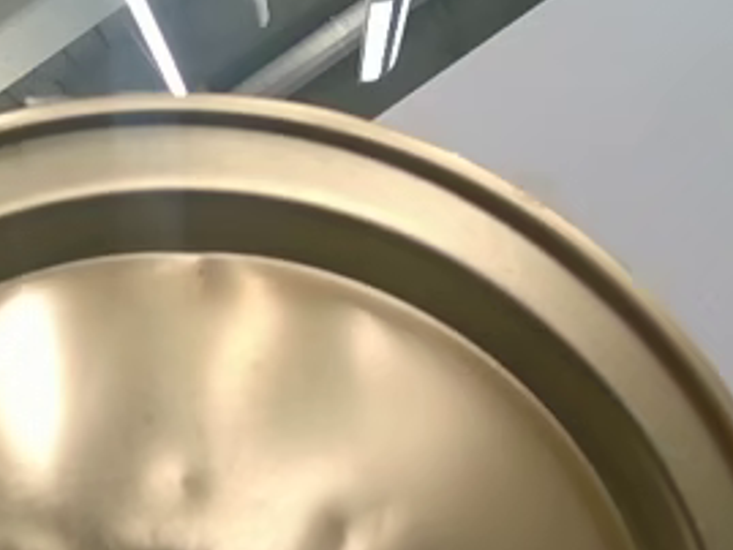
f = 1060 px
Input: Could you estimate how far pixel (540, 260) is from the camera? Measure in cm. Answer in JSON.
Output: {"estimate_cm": 14.2}
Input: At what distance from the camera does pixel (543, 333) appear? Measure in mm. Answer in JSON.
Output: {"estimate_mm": 141}
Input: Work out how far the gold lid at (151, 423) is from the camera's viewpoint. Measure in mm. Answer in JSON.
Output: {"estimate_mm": 139}
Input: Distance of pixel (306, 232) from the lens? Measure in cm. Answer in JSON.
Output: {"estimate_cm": 14.2}
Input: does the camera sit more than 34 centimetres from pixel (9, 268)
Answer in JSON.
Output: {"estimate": false}
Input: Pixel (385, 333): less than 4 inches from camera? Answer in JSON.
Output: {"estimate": false}
